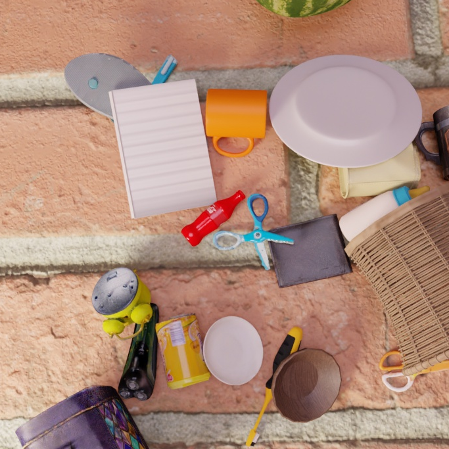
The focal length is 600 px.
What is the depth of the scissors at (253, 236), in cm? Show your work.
Edge pixels: (265, 197), (217, 249)
True size parallel to the image plane: about 11.5 cm
Apparent size = sqrt((265 - 217)^2 + (249 - 197)^2) = 71 px
Distance from the camera = focal length * true size / apparent size = 600 * 11.5 / 71 = 97.2 cm
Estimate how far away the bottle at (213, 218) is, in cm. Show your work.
Edge pixels: (186, 239), (243, 192)
True size parallel to the image plane: about 12.0 cm
Apparent size = sqrt((243 - 186)^2 + (239 - 192)^2) = 74 px
Distance from the camera = focal length * true size / apparent size = 600 * 12.0 / 74 = 97.3 cm
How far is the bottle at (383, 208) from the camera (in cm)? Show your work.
Edge pixels: (345, 239), (426, 185)
True size parallel to the image plane: about 15.0 cm
Apparent size = sqrt((426 - 345)^2 + (239 - 185)^2) = 97 px
Distance from the camera = focal length * true size / apparent size = 600 * 15.0 / 97 = 92.8 cm
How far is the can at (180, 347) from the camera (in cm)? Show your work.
Edge pixels: (174, 317), (190, 385)
True size parallel to the image plane: about 10.7 cm
Apparent size = sqrt((190 - 174)^2 + (385 - 317)^2) = 70 px
Distance from the camera = focal length * true size / apparent size = 600 * 10.7 / 70 = 91.7 cm
